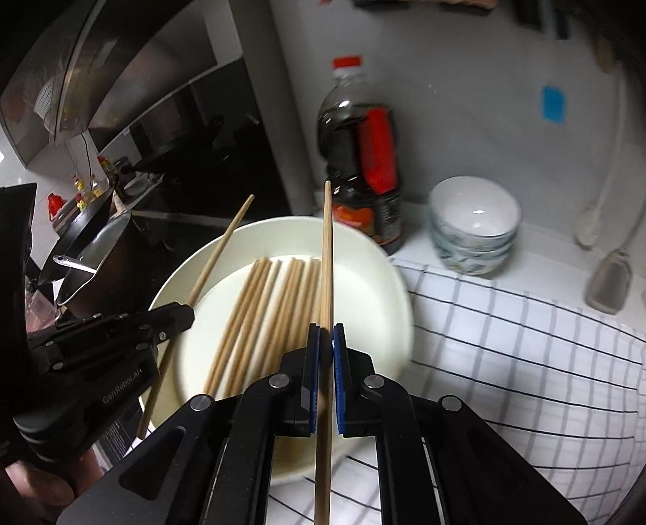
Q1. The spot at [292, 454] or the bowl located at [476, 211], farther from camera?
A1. bowl located at [476, 211]

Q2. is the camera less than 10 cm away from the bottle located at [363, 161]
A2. No.

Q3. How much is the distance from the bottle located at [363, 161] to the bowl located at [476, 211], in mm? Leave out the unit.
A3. 155

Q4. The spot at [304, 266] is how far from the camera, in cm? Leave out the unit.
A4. 32.4

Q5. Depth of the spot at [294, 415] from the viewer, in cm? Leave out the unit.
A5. 6.9

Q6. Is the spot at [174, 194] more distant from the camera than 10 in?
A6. Yes.

